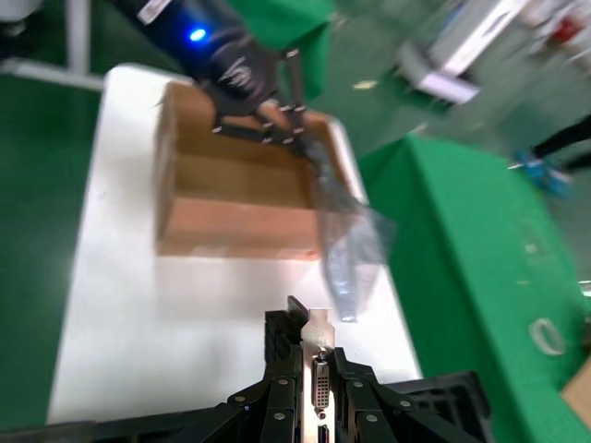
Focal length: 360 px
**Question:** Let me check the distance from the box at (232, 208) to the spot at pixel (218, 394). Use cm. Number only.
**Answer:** 26.1

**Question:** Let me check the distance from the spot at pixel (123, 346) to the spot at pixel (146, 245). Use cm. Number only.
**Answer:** 16.0

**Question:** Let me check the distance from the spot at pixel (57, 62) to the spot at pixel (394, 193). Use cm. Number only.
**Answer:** 156.2

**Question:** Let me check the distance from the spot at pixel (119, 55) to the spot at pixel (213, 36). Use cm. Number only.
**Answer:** 178.4

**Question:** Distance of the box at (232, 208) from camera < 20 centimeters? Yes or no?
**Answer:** No

